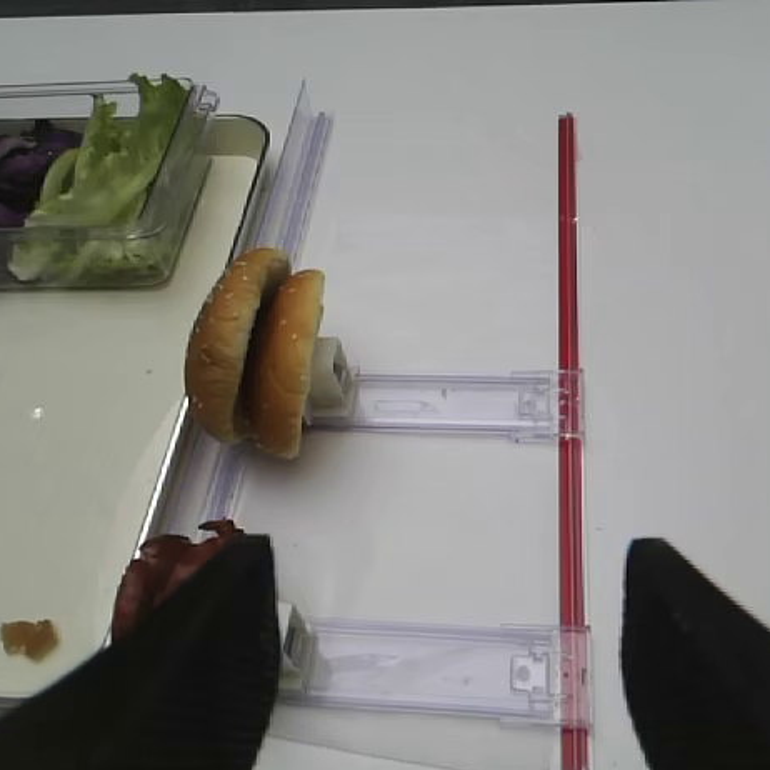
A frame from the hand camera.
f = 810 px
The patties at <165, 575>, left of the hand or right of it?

left

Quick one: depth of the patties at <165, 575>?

approximately 300 millimetres

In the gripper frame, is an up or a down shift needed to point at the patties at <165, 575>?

down

